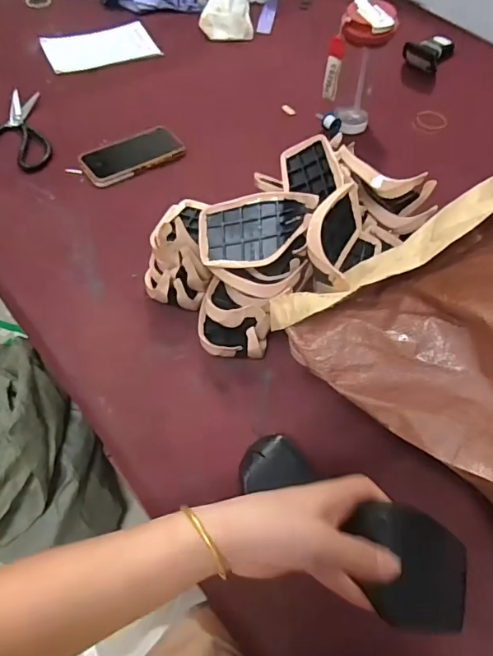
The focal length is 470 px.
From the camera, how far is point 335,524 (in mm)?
310

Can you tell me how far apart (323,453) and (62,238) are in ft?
1.601

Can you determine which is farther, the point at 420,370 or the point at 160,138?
the point at 160,138

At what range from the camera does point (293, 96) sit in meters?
0.949

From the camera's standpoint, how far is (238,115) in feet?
3.029

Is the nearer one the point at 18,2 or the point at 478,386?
the point at 478,386

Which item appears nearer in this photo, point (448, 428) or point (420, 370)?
point (448, 428)

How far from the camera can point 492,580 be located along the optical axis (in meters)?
0.468

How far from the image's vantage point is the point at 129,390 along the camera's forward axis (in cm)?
56.4

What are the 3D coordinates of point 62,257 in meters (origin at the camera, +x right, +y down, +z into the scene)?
(-0.264, -0.099, 0.694)

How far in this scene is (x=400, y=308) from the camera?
51.0cm

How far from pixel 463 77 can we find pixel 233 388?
87.6 centimetres

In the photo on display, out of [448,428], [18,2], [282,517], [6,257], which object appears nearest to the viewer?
[282,517]

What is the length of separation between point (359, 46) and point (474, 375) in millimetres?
596

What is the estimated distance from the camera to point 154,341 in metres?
0.610

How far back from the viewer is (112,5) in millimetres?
1123

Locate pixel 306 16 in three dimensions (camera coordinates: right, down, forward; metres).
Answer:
(0.142, -0.717, 1.132)

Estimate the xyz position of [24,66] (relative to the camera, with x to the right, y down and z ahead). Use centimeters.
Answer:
(-41.9, -49.1, 94.5)

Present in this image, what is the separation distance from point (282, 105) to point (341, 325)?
612 mm

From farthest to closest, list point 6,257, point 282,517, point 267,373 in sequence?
point 6,257 > point 267,373 > point 282,517

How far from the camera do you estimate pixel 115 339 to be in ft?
2.025

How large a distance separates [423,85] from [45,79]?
2.424 ft

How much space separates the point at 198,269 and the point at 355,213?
207 mm
